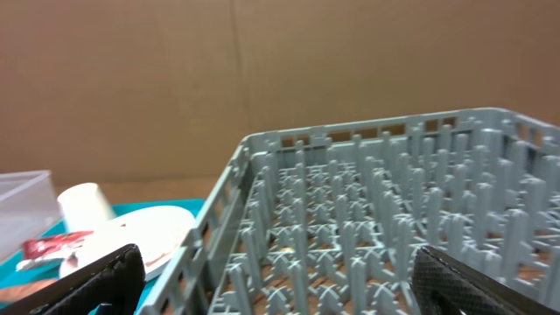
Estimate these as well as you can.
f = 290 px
How far to the side of the end effector does the grey dish rack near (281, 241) lie? (Unit: millimeters) Count right as positive.
4
Need the left-right offset of the round pale plate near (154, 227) wrt the fingertips. (Unit: millimeters) Use signs: + is right.
-207
I need the approach-axis distance from the fingertips to the grey dish rack. (Unit: millimeters)
236
